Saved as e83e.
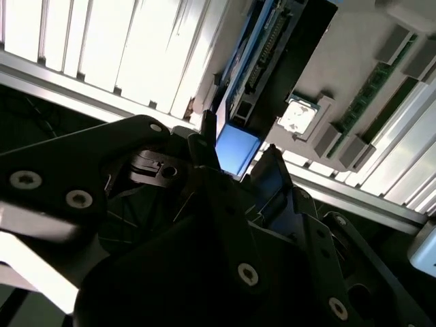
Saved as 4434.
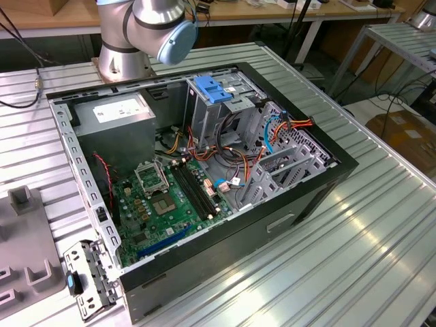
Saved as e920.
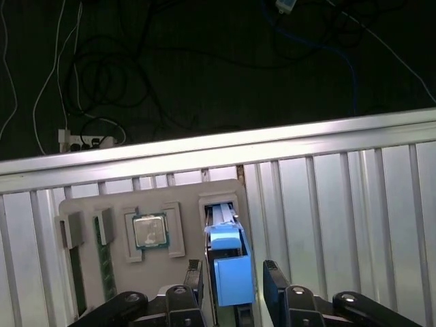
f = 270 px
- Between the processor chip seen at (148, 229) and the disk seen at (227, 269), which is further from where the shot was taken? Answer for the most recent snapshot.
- The processor chip is more distant.
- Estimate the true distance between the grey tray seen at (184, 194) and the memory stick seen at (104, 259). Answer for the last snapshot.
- It comes to 0.109 m.
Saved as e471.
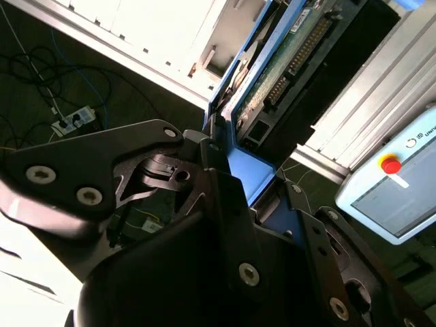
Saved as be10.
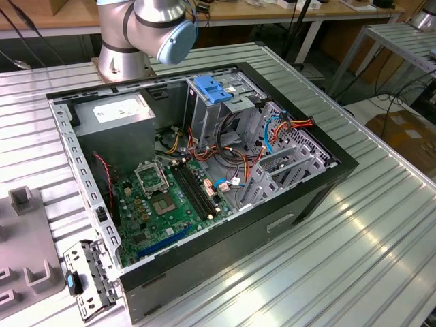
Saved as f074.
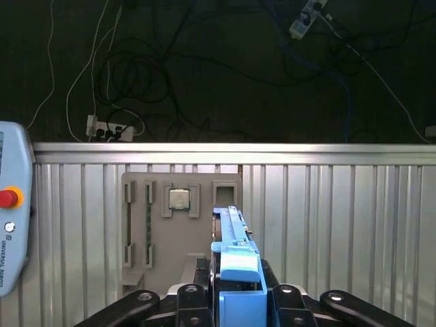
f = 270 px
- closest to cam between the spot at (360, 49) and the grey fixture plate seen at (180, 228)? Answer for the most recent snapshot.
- That's the grey fixture plate seen at (180, 228).
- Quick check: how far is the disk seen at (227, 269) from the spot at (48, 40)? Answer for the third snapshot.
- I'd say 1.363 m.
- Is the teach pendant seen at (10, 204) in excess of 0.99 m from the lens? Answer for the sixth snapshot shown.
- No.
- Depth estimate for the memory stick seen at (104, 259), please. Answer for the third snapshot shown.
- Looks like 0.284 m.
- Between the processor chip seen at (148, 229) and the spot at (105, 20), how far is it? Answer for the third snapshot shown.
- Looks like 1.149 m.
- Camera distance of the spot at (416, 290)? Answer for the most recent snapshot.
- Somewhere near 0.483 m.
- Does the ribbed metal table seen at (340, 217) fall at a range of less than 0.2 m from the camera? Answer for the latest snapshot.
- No.
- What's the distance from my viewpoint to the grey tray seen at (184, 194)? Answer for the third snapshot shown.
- It's roughly 0.299 m from the lens.
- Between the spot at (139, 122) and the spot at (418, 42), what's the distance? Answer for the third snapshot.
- The distance is about 1.230 m.
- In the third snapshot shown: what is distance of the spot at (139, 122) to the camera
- It's about 1.133 m away.
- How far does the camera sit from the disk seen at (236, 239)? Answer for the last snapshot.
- Around 0.157 m.
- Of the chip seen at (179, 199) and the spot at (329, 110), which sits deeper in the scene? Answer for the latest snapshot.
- It would be the spot at (329, 110).
